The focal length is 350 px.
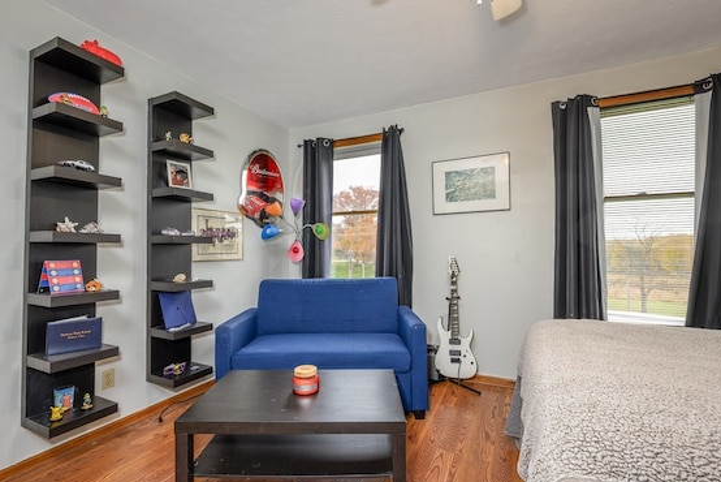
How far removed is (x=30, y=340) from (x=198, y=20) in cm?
188

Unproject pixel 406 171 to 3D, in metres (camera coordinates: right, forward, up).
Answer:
(0.42, 3.27, 0.64)

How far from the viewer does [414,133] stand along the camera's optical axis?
325 cm

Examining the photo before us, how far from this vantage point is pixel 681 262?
7.96 feet

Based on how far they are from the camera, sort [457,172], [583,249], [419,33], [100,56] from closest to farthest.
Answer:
1. [100,56]
2. [419,33]
3. [583,249]
4. [457,172]

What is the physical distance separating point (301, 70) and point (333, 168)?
3.73ft

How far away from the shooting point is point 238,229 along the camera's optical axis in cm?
310

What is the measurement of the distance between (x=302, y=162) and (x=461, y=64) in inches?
69.6

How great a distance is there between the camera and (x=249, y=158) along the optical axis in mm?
3217

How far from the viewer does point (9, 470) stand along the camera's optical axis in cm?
162

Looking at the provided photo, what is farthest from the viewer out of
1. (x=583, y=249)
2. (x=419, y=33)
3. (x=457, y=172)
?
(x=457, y=172)

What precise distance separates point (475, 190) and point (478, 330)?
3.83 ft

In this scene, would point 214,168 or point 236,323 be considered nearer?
point 236,323

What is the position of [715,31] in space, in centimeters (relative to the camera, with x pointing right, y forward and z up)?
(212, 217, 125)

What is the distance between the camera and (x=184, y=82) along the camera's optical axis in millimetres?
2611

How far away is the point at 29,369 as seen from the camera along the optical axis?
65.6 inches

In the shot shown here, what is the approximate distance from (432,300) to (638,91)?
2.12 metres

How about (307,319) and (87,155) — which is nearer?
(87,155)

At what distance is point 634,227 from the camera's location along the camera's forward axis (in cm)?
257

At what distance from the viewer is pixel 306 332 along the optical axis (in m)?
2.61

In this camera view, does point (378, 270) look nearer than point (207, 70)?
No

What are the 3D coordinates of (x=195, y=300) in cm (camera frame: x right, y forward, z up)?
(-127, 267, -46)

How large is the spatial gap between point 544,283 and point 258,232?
251cm
